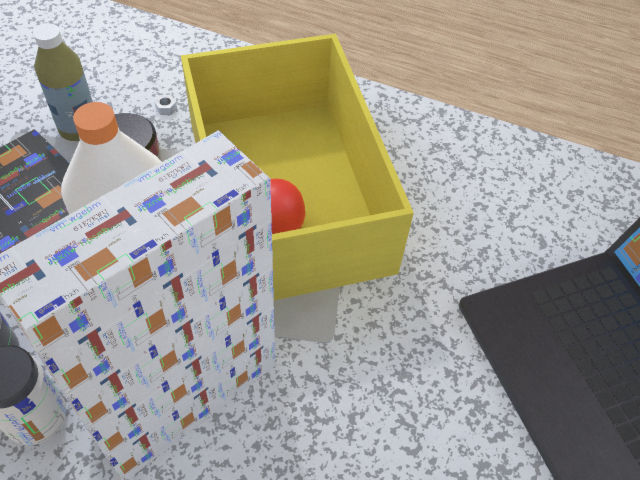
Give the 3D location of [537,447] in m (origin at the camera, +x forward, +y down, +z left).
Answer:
(0.702, 0.212, -0.222)

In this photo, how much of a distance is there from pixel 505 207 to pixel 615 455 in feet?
1.082

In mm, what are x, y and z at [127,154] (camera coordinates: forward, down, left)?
(546, -68, 153)

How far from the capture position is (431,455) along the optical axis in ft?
2.286

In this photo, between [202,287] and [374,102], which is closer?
[202,287]

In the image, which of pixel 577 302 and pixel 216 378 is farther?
pixel 577 302

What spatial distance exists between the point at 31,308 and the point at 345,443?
1.255 feet

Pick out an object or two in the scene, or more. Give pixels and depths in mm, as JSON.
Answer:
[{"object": "bottle", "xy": [60, 79], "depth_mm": 836}]

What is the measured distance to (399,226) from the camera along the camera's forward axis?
0.736m

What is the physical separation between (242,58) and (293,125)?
124 millimetres

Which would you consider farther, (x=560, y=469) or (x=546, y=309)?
(x=546, y=309)

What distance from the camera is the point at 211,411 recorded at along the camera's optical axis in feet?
2.305

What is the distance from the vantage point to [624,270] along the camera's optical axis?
81.8cm

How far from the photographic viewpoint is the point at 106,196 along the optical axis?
47.4 cm

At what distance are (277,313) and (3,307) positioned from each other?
1.011 ft

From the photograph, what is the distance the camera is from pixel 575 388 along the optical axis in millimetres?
733

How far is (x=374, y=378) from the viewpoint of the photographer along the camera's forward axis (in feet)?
2.437

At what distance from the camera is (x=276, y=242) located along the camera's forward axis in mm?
699
